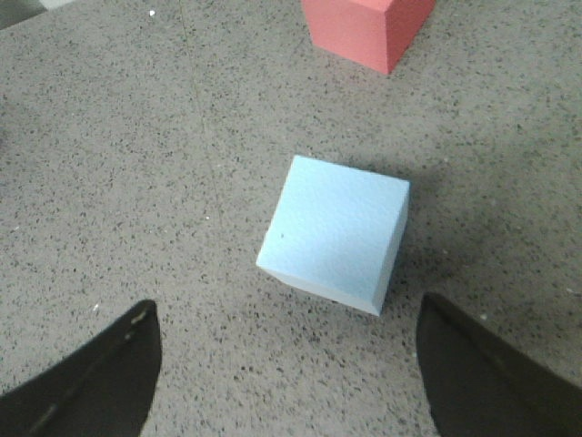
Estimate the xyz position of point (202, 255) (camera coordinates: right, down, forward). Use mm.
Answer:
(-56, 31, 291)

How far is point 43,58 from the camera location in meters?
0.382

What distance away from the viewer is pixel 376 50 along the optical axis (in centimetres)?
28.3

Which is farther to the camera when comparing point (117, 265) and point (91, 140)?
point (91, 140)

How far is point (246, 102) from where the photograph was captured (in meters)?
0.321

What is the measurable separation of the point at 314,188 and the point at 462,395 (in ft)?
0.475

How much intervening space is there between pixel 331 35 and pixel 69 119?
212mm

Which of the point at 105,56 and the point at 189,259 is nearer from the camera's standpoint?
the point at 189,259

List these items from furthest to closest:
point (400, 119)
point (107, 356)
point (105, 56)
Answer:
1. point (105, 56)
2. point (400, 119)
3. point (107, 356)

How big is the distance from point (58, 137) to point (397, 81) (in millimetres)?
258

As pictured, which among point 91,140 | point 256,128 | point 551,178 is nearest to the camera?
point 551,178

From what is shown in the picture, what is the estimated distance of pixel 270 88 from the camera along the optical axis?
1.048 feet

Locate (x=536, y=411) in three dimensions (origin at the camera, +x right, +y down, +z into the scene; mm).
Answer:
(36, 30, 66)

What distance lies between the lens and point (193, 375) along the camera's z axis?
0.879 feet

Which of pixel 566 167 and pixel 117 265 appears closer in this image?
pixel 566 167

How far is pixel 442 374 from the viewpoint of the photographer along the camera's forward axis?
3.76 inches

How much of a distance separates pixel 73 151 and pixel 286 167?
16.9cm

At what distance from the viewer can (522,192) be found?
257 mm

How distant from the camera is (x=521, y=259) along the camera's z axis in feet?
0.808

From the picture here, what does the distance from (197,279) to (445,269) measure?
150 mm

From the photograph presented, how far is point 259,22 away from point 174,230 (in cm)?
17.0

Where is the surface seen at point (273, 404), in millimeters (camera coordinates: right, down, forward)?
(-8, 110, 253)

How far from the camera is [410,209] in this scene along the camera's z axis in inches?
10.61
